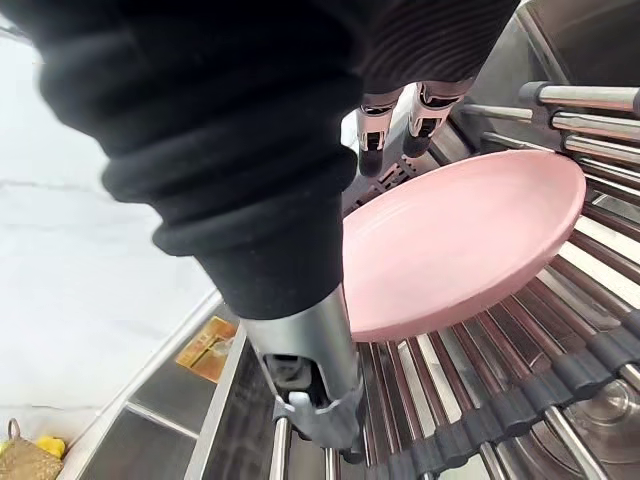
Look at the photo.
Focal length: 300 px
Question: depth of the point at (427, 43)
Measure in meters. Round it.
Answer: 0.06

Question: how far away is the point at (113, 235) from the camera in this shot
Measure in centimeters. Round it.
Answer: 46

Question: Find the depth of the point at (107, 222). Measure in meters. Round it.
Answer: 0.45

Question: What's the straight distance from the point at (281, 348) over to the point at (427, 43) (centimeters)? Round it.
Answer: 7

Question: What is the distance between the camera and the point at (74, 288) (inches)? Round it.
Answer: 19

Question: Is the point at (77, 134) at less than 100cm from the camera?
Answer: yes

